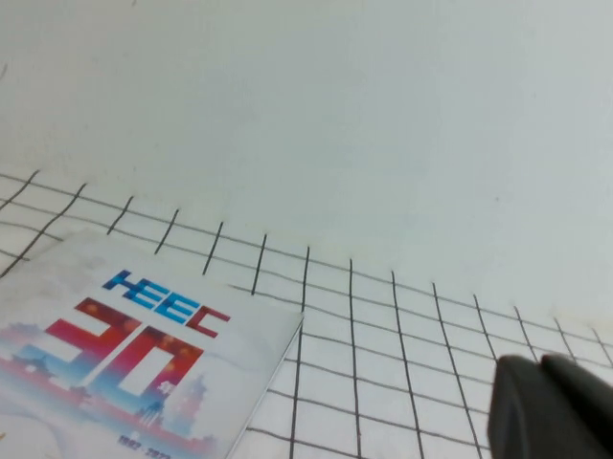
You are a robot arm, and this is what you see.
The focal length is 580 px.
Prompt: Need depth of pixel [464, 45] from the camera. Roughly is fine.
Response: 48cm.

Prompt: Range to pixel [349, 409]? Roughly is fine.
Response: 42cm.

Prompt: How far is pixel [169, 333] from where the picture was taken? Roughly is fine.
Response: 42cm.

